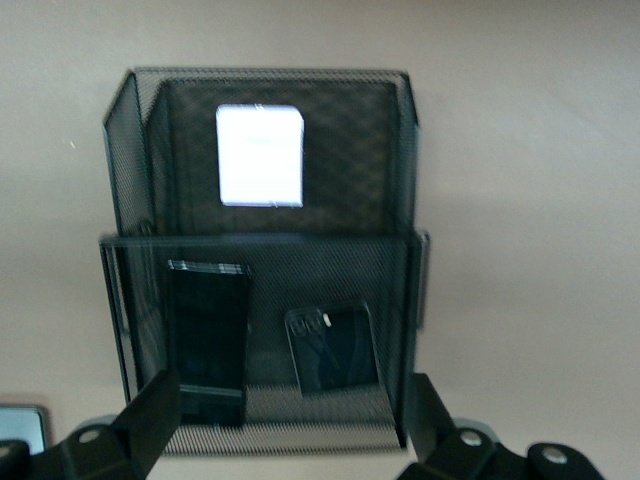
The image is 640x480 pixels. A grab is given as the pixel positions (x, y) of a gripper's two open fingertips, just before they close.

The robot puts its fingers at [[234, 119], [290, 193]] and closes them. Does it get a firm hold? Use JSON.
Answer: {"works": false, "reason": "too_narrow"}

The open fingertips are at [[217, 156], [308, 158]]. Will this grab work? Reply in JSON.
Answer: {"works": true}

